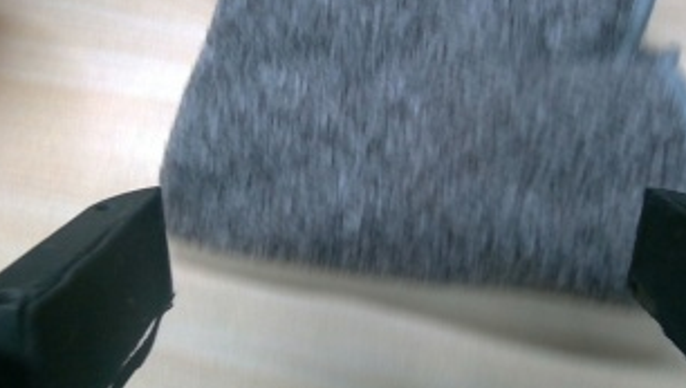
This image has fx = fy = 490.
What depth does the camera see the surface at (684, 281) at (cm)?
Approx. 7.3 cm.
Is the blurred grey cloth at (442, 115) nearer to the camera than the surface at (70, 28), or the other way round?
The blurred grey cloth at (442, 115).
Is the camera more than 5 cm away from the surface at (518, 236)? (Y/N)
Y.
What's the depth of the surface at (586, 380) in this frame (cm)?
Approx. 12.2 cm.
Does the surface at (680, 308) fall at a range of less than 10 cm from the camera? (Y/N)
Y.
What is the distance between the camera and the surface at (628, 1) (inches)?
Approx. 5.4 in.
